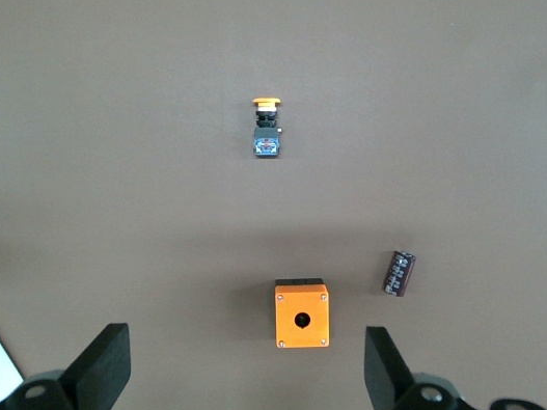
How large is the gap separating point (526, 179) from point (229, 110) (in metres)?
0.452

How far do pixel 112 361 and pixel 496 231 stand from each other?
605 millimetres

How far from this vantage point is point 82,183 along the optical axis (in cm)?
59.4

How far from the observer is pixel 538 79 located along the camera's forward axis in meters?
0.571

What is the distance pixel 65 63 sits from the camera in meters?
0.571

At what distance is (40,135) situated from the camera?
0.585m

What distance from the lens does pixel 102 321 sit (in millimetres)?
621

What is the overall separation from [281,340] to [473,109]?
43.2 centimetres

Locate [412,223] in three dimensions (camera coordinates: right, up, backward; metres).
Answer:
(0.208, -0.028, -0.599)

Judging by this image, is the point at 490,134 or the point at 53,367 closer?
the point at 490,134

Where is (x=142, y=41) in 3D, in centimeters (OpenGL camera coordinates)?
(-18.7, 23.5, -56.7)

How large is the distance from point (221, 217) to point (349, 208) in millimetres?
190

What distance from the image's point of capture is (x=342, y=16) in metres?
0.561

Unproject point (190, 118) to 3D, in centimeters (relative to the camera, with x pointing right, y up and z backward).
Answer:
(-12.1, 12.5, -58.1)

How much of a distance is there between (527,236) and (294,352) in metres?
0.397

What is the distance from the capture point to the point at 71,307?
61.9 cm

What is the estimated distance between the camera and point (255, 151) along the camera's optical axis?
21.98 inches

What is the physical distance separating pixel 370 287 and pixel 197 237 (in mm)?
271

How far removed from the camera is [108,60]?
571 mm

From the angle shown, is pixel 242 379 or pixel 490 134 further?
pixel 242 379
